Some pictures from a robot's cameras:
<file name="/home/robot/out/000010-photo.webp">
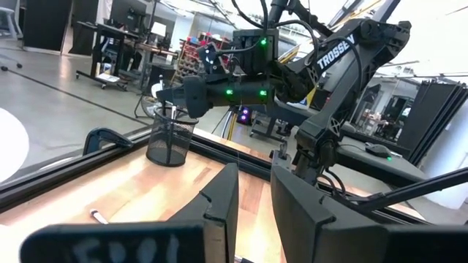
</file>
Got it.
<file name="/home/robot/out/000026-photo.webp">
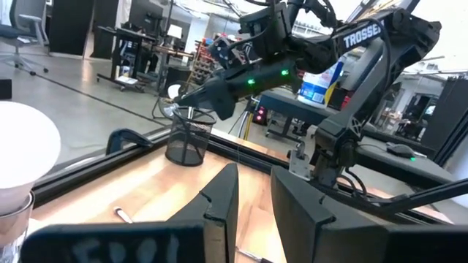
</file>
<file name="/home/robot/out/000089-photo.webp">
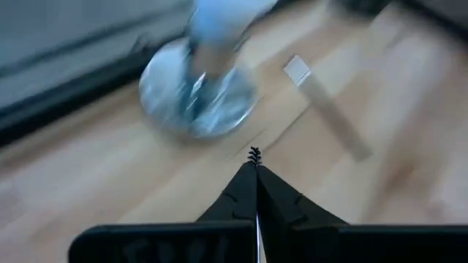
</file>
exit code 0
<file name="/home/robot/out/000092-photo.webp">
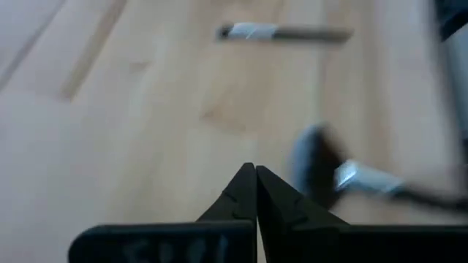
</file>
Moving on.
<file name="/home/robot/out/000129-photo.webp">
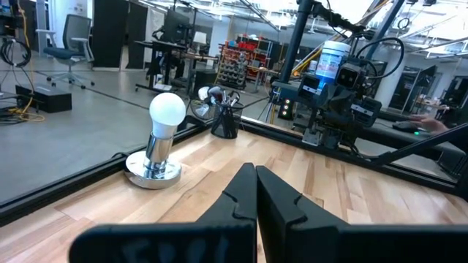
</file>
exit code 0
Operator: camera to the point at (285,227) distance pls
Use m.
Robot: 0.062 m
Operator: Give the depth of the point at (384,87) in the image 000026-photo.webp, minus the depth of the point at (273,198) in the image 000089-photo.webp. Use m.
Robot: 0.411 m
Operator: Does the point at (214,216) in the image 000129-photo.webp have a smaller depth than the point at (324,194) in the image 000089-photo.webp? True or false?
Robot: true
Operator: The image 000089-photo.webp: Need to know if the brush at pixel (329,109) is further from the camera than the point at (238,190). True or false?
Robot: true
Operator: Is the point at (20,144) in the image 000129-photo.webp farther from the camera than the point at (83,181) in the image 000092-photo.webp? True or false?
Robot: true
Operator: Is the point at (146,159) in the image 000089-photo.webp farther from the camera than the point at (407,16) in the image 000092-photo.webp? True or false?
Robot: false
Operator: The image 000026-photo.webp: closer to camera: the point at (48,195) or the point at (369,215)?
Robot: the point at (48,195)
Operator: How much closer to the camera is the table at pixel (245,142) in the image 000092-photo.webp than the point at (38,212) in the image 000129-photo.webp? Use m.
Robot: 0.078 m
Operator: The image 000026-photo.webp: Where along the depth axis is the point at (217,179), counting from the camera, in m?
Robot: 0.087 m
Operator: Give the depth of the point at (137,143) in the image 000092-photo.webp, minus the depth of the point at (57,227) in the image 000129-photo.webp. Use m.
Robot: -0.083 m
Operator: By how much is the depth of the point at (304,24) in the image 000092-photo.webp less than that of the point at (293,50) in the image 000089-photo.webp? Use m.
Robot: 0.070 m
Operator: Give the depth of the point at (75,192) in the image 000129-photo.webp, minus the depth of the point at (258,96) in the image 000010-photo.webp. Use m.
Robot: -0.102 m
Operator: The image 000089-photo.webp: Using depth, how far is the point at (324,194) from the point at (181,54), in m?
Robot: 0.194 m
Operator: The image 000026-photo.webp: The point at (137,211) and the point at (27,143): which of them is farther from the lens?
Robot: the point at (137,211)
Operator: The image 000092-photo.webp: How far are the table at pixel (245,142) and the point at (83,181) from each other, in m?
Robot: 0.116 m
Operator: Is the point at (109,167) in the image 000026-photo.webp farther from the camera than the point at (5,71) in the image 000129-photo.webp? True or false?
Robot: false
